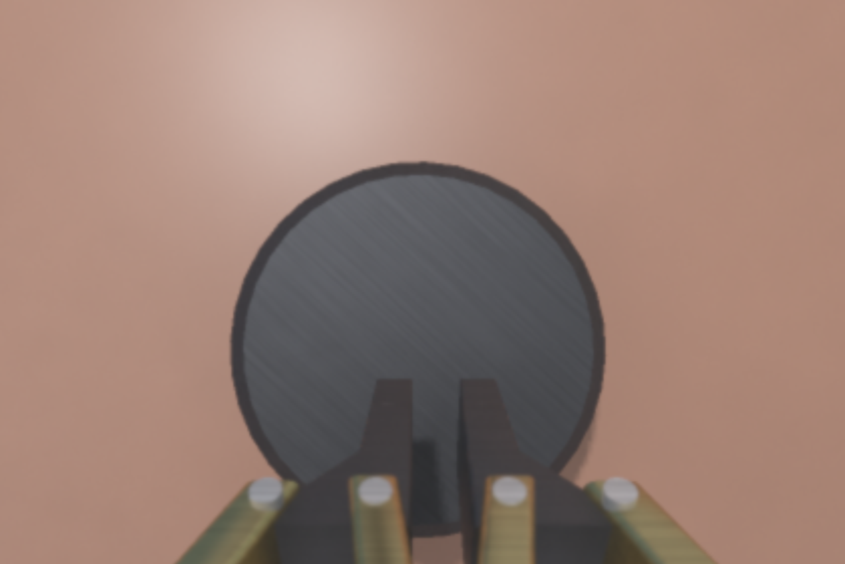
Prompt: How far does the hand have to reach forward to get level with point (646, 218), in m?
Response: 0.077 meters.

